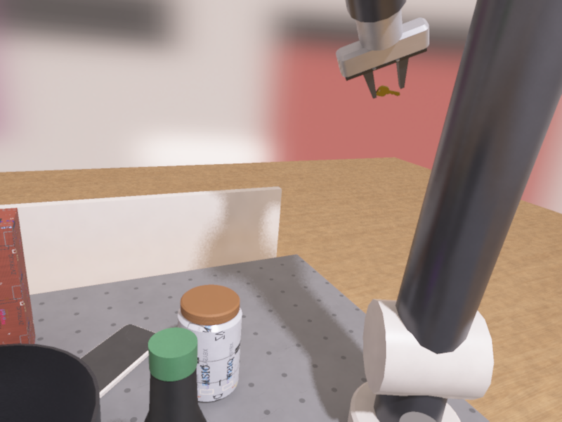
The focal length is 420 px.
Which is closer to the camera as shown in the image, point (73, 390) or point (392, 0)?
point (73, 390)

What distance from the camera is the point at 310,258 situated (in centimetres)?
286.8

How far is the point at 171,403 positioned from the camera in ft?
0.849

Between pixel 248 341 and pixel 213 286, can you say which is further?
pixel 248 341

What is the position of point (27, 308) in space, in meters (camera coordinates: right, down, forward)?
(-0.330, 0.127, 0.545)

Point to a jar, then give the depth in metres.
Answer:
(214, 337), 0.480 metres

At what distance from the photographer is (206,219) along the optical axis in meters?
0.936

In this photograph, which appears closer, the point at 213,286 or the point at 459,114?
the point at 459,114

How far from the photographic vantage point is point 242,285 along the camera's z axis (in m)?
0.788

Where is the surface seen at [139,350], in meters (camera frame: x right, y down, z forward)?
(-0.197, 0.194, 0.582)

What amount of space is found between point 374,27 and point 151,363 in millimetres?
464

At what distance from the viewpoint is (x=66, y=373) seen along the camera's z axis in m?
0.420

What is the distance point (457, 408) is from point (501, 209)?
0.334 metres

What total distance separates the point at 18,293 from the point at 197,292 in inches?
8.48

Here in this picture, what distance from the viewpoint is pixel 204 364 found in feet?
1.608

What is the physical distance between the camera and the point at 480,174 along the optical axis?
0.316 meters

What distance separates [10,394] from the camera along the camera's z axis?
43.2 cm

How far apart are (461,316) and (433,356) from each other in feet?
0.169
